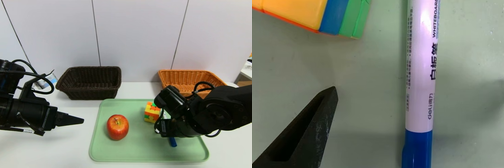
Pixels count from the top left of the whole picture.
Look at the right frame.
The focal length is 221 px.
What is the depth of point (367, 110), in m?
0.132
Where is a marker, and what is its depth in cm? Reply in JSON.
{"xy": [420, 83], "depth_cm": 11.5}
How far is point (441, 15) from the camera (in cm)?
12.0
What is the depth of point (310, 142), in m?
0.083
